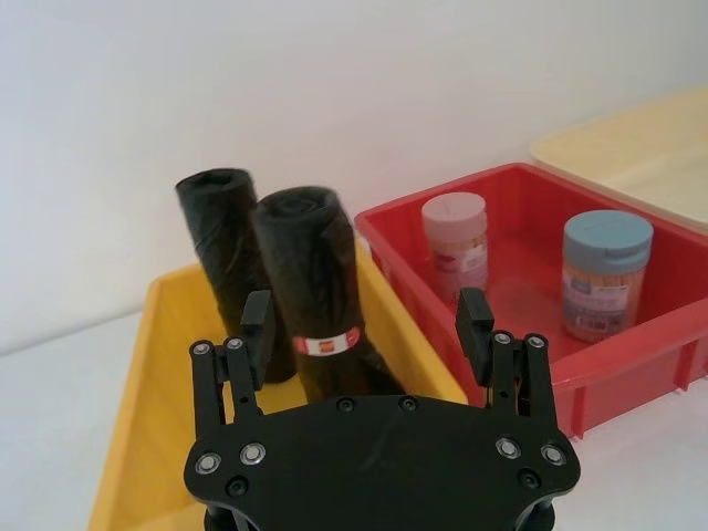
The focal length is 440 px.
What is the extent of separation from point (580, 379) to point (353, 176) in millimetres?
330

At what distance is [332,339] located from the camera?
233 millimetres

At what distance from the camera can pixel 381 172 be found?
495 millimetres

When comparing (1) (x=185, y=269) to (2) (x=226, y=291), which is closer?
(2) (x=226, y=291)

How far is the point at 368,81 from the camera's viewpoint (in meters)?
0.450

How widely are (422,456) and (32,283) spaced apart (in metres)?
0.438

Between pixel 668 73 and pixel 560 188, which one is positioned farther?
pixel 668 73

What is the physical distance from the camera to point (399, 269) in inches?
13.07

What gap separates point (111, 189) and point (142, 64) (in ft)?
0.374

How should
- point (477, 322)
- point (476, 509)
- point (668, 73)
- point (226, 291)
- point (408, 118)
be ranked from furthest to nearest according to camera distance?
point (668, 73) → point (408, 118) → point (226, 291) → point (477, 322) → point (476, 509)

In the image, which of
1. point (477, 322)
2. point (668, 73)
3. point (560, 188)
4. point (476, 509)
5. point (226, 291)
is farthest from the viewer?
point (668, 73)

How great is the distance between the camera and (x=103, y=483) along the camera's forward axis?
0.219 metres

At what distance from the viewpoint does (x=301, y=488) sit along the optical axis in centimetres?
9.5

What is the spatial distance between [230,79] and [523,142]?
36.4cm

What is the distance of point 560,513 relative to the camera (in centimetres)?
23.1

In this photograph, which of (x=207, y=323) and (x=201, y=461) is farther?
(x=207, y=323)

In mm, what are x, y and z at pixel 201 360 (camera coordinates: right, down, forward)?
(-50, 31, 144)

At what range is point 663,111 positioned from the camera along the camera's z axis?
1.681ft

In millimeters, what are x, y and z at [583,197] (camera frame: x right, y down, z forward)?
(198, -59, 372)

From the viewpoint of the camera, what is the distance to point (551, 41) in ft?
1.676

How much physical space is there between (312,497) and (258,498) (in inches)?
0.46

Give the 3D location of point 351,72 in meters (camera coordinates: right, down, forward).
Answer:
(-0.002, -0.196, 0.440)

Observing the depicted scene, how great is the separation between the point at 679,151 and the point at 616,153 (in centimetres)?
9.3
